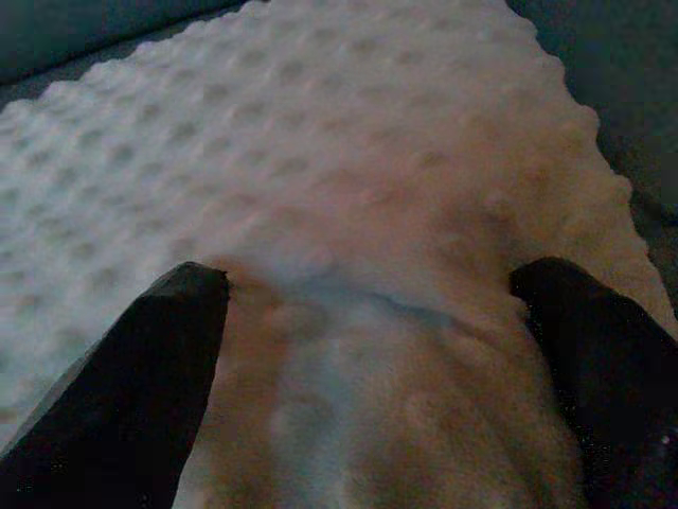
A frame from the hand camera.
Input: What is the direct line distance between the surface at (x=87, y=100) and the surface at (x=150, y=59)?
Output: It's about 30 millimeters.
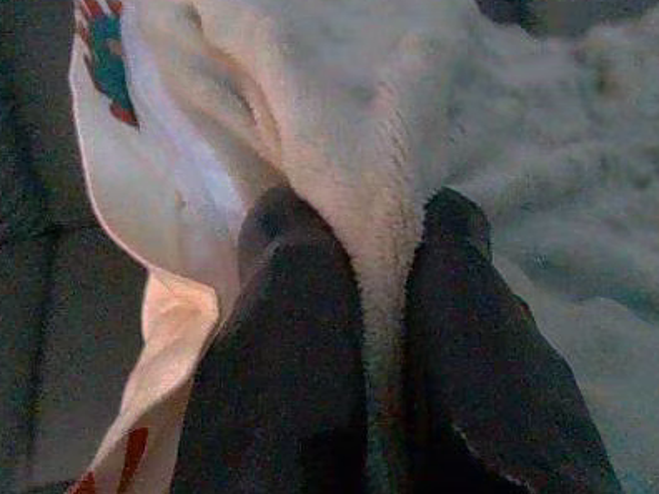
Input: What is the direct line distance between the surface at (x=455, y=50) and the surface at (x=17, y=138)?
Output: It's about 609 millimeters.
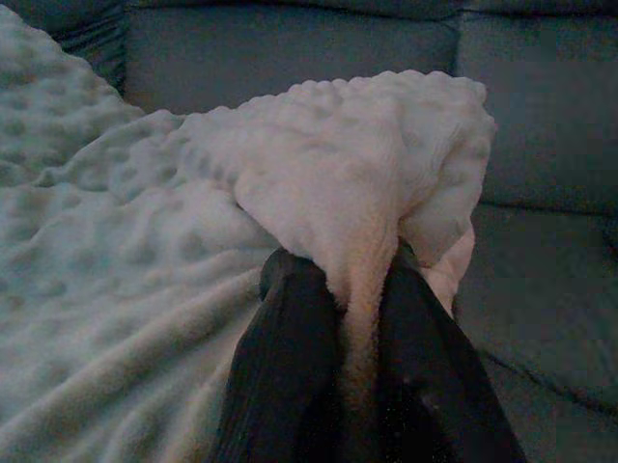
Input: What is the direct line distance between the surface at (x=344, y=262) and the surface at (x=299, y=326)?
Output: It's about 15 millimeters.
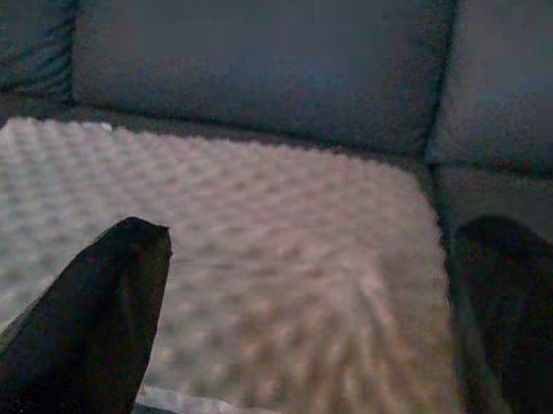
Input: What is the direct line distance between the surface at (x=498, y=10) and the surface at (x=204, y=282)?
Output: It's about 450 millimeters.
